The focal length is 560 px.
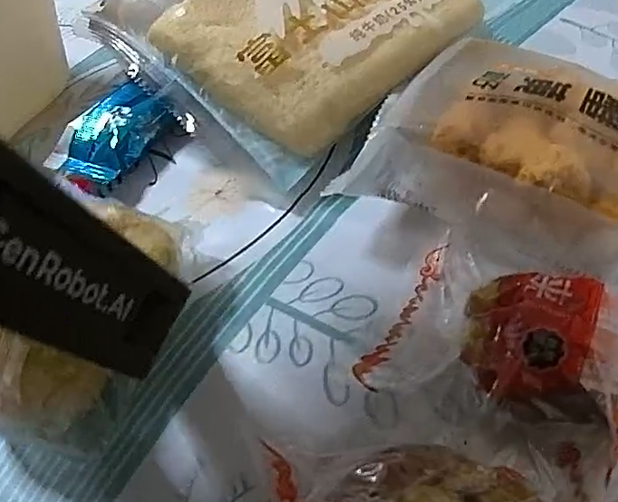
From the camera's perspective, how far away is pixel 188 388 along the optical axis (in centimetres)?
16.2

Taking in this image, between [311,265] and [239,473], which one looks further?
[311,265]

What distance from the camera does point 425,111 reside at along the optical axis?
18.3 cm

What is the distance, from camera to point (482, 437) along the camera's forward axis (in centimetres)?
13.3

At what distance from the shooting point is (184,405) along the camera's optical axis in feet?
0.519

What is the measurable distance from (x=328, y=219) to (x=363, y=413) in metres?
0.076

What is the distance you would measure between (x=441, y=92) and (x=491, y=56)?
31mm

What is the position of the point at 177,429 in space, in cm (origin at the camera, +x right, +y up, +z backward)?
(-4.0, -4.9, -15.3)

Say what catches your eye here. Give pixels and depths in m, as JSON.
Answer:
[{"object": "large bread packet", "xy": [305, 42], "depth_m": 0.200}, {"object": "blue foil packet", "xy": [115, 128], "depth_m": 0.222}, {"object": "red-wrapped snack", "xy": [550, 341], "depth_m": 0.124}, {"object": "orange snack packet", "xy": [550, 141], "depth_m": 0.157}]

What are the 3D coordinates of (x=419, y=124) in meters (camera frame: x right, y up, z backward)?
(0.034, 0.043, -0.180)

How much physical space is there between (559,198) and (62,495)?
0.558 feet

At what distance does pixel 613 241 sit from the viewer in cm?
14.3

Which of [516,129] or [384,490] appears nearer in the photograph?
[384,490]

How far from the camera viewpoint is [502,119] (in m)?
0.167

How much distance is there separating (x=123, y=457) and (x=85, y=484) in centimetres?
1.5

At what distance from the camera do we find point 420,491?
98 millimetres

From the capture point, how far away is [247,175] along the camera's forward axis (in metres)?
0.220

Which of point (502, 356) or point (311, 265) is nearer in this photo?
point (502, 356)
